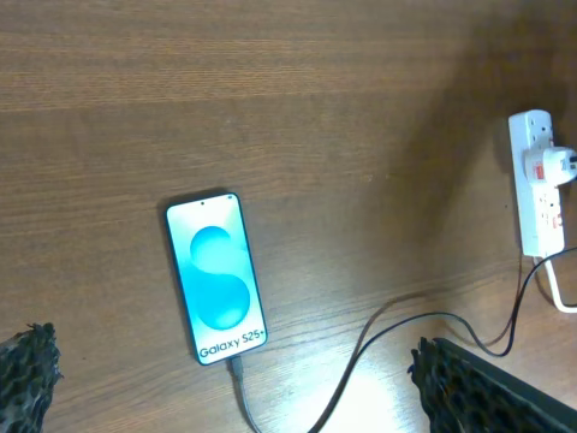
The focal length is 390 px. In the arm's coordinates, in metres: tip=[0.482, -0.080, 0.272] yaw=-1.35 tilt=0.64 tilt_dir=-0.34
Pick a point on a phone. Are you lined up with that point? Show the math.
Phone: pixel (207, 226)
Spot straight below the gripper: (127, 272)
Offset right in the image: about 0.071 m
Offset up in the image: about 0.043 m
Image right, in the arm's axes = (cos(yaw), sin(yaw)) = (cos(-1.35), sin(-1.35)) = (0.219, -0.976)
Image up, in the arm's axes = (-sin(yaw), cos(yaw)) = (0.976, 0.219)
Move = offset right * image right + offset up * image up = 0.071 * (0.219, -0.976) + 0.043 * (0.976, 0.219) = (0.058, -0.060) m
Target = tip + move = (0.482, -0.080) + (0.058, -0.060) = (0.540, -0.140) m
Distance to move = sqrt(0.058^2 + (-0.060)^2) = 0.083 m
Lined up (within 0.02 m)? 0.083 >= 0.02, so no
